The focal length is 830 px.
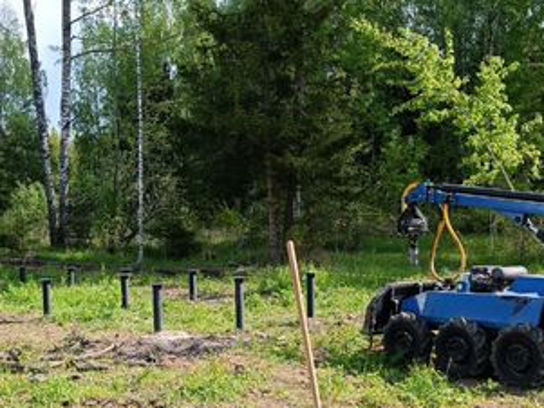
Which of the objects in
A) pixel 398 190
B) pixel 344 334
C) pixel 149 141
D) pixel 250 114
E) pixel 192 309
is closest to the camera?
pixel 344 334

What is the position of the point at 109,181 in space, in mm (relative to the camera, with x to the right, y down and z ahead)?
(-5748, -774, 29381)

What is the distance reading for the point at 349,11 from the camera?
25.6 meters

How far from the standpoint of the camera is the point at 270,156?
1857cm

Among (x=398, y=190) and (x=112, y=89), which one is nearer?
(x=398, y=190)

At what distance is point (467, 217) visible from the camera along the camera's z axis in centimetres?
2716

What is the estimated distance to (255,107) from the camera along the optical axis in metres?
19.1

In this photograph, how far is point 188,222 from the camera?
74.7 ft

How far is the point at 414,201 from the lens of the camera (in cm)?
903

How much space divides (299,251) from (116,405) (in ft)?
41.9

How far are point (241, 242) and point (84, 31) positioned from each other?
34.3ft

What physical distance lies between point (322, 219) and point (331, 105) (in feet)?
8.69

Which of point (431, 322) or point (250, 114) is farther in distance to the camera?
point (250, 114)

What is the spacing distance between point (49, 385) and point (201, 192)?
14.3 m

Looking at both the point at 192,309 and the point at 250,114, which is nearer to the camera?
the point at 192,309

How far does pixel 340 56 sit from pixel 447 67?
174 inches

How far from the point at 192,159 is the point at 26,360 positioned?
42.6ft

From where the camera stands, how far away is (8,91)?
141 ft

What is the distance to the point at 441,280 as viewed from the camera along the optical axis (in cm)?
892

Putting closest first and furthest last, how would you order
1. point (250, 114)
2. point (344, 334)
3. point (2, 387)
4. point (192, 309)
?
point (2, 387), point (344, 334), point (192, 309), point (250, 114)

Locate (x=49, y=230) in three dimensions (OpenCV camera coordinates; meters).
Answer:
(-6.69, 0.79, 24.76)

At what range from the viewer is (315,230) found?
19.8 meters

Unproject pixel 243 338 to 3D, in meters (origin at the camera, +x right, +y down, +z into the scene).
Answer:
(-0.35, 1.65, 10.06)
